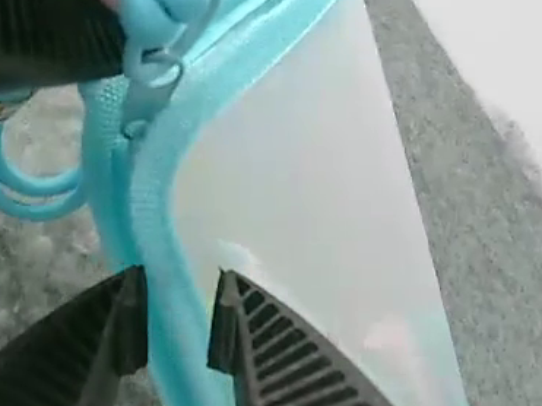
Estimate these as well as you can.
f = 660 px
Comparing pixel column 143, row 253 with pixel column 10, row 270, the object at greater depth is pixel column 10, row 270.
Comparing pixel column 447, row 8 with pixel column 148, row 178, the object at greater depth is pixel column 447, row 8.
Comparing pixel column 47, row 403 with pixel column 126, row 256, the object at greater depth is pixel column 126, row 256.
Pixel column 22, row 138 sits 25 centimetres from the camera.
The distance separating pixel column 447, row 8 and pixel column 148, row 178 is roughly 47 centimetres.
